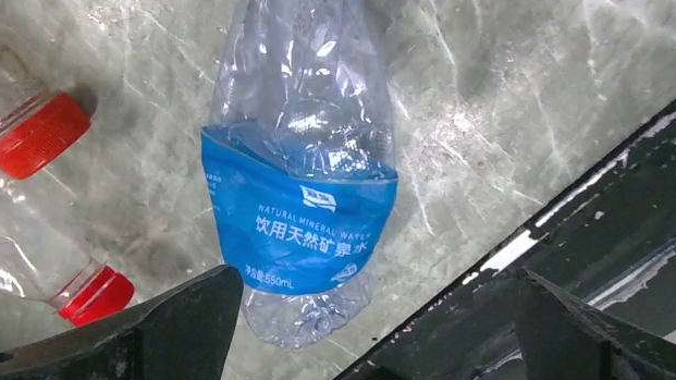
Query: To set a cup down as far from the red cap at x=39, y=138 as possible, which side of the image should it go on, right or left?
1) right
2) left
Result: 1)
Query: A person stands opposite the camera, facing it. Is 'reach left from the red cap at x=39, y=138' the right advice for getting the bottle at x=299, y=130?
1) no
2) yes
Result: 2)
